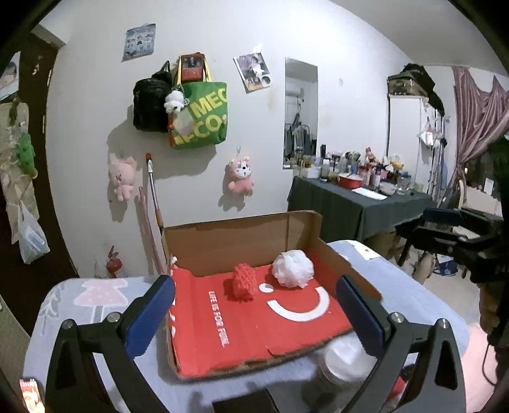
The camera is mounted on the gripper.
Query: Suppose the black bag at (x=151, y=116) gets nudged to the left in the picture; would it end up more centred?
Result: No.
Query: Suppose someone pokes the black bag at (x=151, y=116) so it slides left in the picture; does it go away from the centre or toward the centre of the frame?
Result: Away from the centre.
